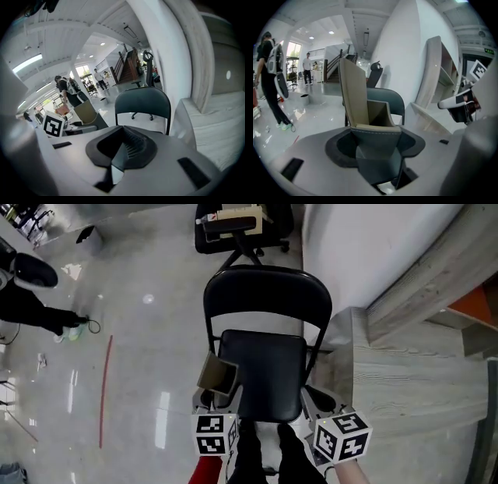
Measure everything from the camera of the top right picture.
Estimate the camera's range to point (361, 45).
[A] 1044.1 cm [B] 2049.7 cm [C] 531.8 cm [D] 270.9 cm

D

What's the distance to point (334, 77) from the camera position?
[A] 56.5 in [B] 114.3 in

B

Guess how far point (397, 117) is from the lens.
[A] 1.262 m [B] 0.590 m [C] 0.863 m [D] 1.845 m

B

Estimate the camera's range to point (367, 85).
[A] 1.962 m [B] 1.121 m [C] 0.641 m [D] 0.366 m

B

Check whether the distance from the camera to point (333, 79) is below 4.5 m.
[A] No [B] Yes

B

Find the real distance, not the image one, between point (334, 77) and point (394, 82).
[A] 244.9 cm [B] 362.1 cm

B

